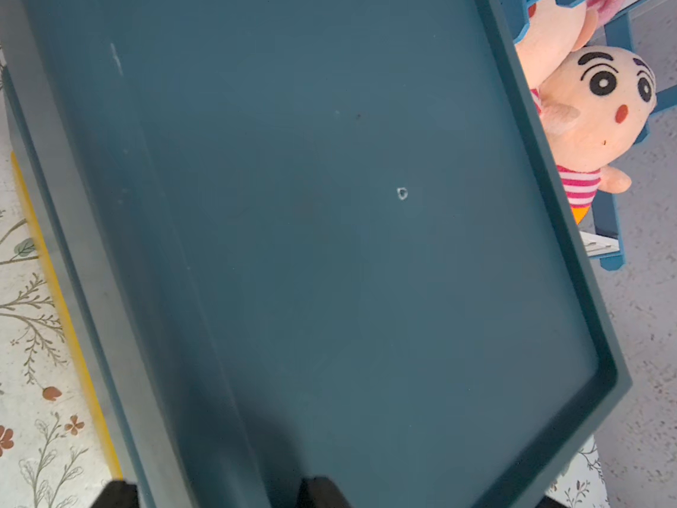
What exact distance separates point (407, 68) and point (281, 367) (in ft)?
0.353

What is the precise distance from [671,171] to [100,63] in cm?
71.6

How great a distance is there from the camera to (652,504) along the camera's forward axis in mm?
662

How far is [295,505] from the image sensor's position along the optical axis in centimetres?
9.2

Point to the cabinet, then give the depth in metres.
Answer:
[303,231], 0.111 metres

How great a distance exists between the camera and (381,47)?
0.145 m

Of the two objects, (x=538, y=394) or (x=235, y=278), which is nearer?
(x=235, y=278)

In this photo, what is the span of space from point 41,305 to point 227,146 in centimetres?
22.4

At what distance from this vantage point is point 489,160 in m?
0.173

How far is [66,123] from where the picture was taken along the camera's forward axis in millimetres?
75

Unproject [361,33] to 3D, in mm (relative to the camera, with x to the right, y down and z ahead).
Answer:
(5, -67, 139)

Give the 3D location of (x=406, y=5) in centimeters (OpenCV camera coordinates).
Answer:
(2.1, -8.2, 15.7)

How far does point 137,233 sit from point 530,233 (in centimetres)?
15.4

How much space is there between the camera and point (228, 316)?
0.300 ft

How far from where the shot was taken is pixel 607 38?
1.910 ft

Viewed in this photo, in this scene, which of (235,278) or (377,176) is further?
(377,176)

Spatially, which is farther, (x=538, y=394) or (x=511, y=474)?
(x=538, y=394)

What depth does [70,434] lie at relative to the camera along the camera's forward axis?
0.750 feet
